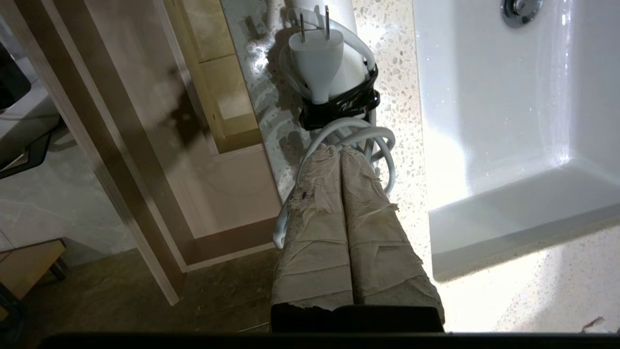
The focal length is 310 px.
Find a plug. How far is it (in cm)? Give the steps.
Location: (317, 46)
Edges: (296, 67), (343, 44)
Size in pixels = sqrt((343 - 296)^2 + (67 - 44)^2) = 52 px
Actual size ≈ 3.0 cm
Distance from the camera = focal length * actual size / size in pixels = 310 * 3.0 / 52 = 17.9 cm
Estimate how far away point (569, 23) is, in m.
0.36
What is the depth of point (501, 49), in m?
0.38
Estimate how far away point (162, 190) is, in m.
0.73
